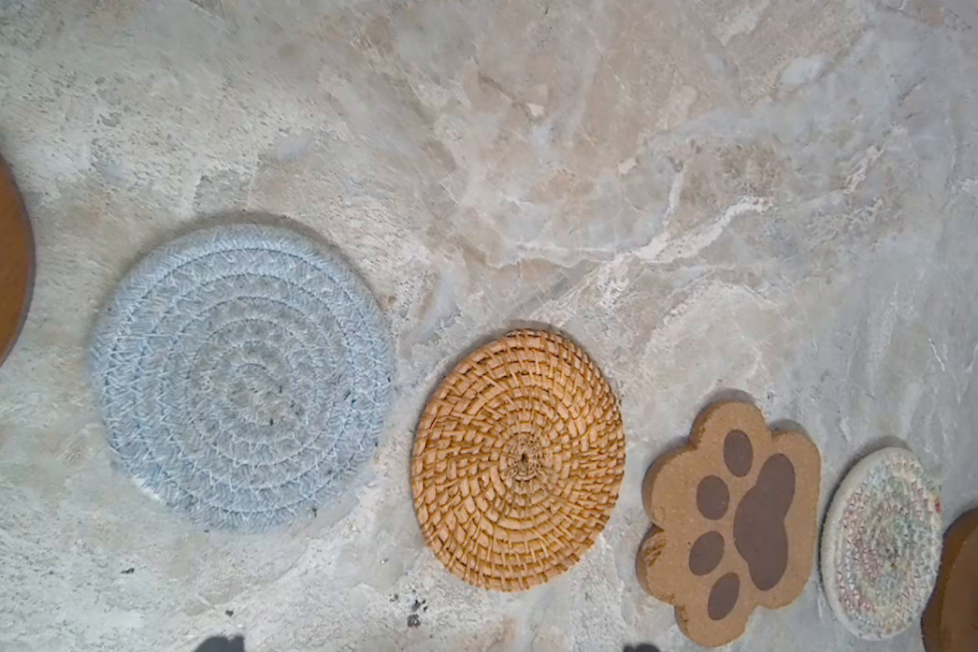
What does the round crochet coaster near <242, 332> measure across? In centimetres, please.

around 10.1 cm

How do the paw-shaped cork coaster near <728, 492> and the round crochet coaster near <242, 332> compare, which is closer to the camera?

the round crochet coaster

